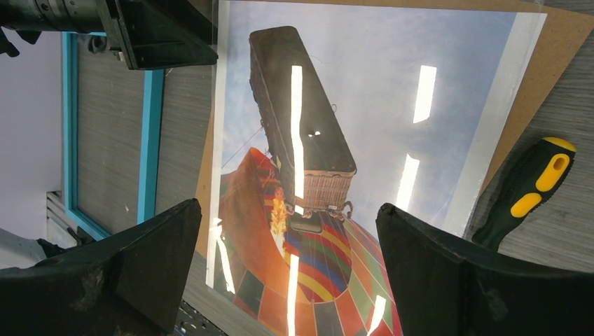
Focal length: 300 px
Let me know the depth of the surface at (331,82). I need it in cm. Format: JSON -> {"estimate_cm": 29.1}
Let me know the depth of the surface at (256,205). I need it in cm. Format: JSON -> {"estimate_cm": 38.1}
Let me know the depth of the surface at (269,78). I need it in cm. Format: JSON -> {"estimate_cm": 32.8}
Let me know the depth of the surface at (475,269). I need it in cm. Format: JSON -> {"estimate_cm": 7.0}
Let me know the depth of the surface at (496,297). I need it in cm. Format: JSON -> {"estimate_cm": 6.2}
